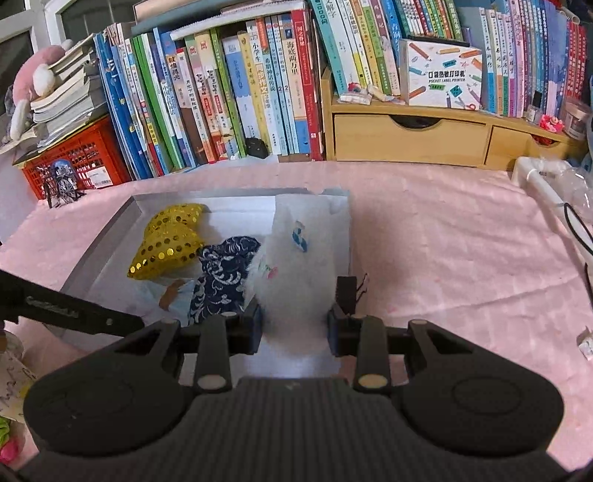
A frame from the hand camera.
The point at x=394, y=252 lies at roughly 10.1 inches from the camera.
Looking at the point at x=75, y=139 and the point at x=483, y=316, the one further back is the point at x=75, y=139.
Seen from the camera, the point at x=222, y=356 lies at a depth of 2.7 inches.
